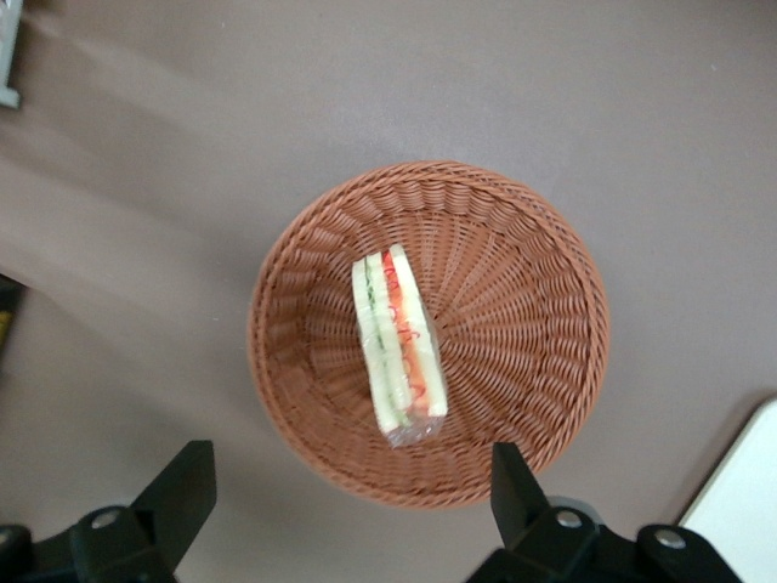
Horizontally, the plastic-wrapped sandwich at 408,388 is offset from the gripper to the right.
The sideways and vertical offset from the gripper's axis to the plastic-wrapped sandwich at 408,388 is 2 cm to the right and 4 cm down.
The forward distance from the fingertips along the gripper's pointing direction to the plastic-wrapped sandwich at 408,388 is 15 cm.
